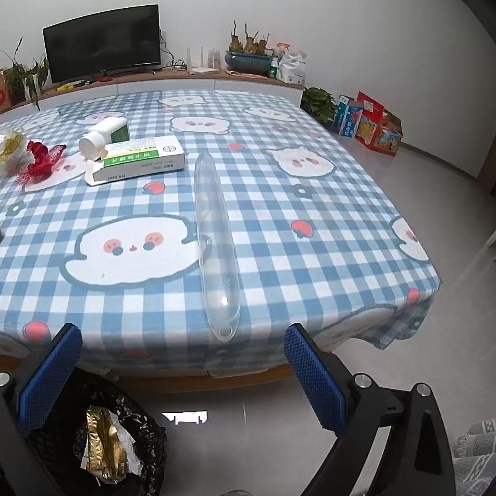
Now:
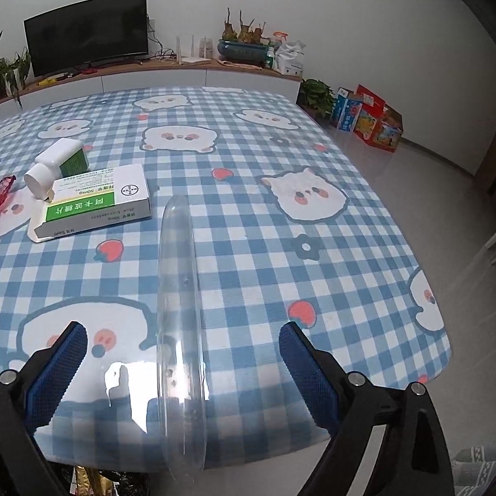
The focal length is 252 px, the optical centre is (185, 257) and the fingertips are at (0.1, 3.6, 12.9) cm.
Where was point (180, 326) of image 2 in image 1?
[213, 229]
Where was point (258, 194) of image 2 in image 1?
[263, 159]
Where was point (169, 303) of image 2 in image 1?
[203, 216]
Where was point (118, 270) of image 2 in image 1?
[162, 199]
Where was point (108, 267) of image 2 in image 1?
[154, 197]
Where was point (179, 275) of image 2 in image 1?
[209, 201]
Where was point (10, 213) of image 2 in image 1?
[62, 171]
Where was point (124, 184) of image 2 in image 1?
[164, 145]
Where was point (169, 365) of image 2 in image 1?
[205, 253]
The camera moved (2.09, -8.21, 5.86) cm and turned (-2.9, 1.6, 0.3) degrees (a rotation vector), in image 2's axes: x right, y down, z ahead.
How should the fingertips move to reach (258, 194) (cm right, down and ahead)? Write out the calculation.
Match in image 1: (263, 159)
Lens distortion: too large to triangulate
Estimated depth ~ 24.2 cm
Right of the camera ~ 7.3 cm
Down from the camera ~ -6.4 cm
Offset = (right, down, depth) - fingertips = (7.3, -6.4, 24.2) - (0.1, 3.6, 12.9) = (7.2, -10.0, 11.3) cm
Between the fingers? no
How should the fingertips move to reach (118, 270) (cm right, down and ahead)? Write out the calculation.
Match in image 1: (162, 199)
Lens distortion: small
With the camera's turn undone = (162, 199) rotated by (2.9, -1.6, -0.3) degrees = (154, 185)
Parallax in y = 185 - 270 = -85 px
Pixels from centre = 185 - 257 = -72 px
Depth = (focal length * move down - pixels from centre * move ahead) / parallax = (252 * (-8.21) - (-72) * 5.86) / (-85) = (-2068.92 - (-421.92)) / (-85) = -1647 / (-85) = 19.4 cm
Right of the camera = (x - centre x) * depth / focal length = (118 - 185) * 19.4 / 252 = -5.2 cm
Down from the camera = (y - centre y) * depth / focal length = (270 - 257) * 19.4 / 252 = 1.0 cm
Offset = (right, down, depth) - fingertips = (-5.2, 1.0, 19.4) - (0.1, 3.6, 12.9) = (-5.3, -2.6, 6.5) cm
Between the fingers? no
